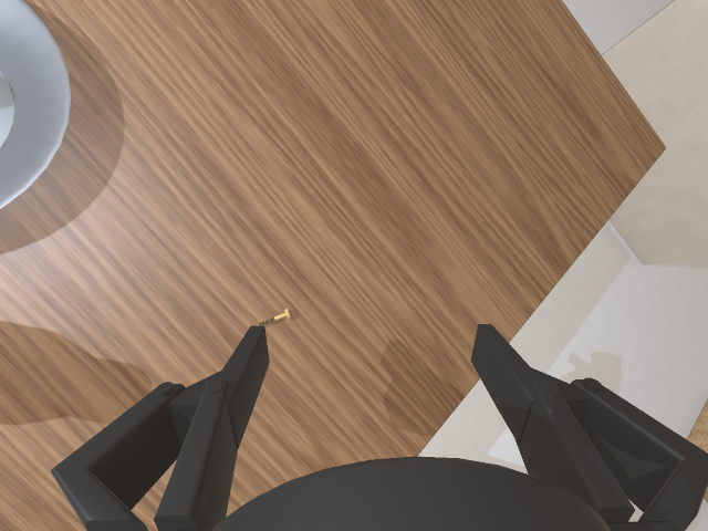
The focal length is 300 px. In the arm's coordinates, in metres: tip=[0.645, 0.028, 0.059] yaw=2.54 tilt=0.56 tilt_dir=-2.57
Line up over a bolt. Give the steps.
Bolt: pixel (276, 318)
Where the gripper would land: (331, 325)
Error right in the image ≈ -0.040 m
Error up in the image ≈ 0.007 m
Image right, in the arm's axes = (cos(yaw), sin(yaw)) = (cos(2.54), sin(2.54)) = (-0.824, 0.566)
Image up, in the arm's axes = (-sin(yaw), cos(yaw)) = (-0.566, -0.824)
Move = error right × image right + error up × image up = -0.040 × (-0.824, 0.566) + 0.007 × (-0.566, -0.824) = (0.029, -0.028) m
Goal = tip + move = (0.645, 0.028) + (0.029, -0.028) = (0.674, 0.000) m
Distance to move = √(0.029² + (-0.028)²) = 0.040 m
Lined up before moving (within 0.02 m)? 0.040 ≥ 0.02, so no
